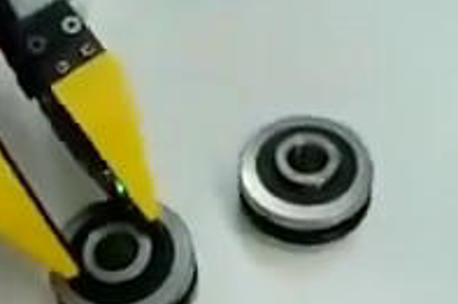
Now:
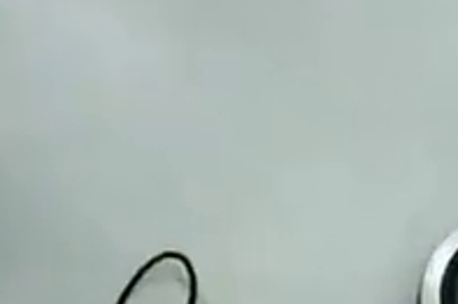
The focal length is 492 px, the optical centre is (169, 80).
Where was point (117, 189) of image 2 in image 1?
hidden
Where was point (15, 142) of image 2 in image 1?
out of view
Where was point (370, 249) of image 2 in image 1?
[225, 126]
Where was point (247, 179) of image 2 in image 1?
[157, 58]
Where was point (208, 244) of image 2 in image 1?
hidden
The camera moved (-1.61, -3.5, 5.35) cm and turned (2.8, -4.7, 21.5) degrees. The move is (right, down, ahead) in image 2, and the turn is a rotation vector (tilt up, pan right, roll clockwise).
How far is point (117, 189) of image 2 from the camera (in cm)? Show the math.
Match in image 1: hidden, so can't triangulate
Depth by eye ≈ 19.3 cm
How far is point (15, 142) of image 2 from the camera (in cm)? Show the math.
Match in image 1: out of view, so can't triangulate
Depth by eye ≈ 25.0 cm
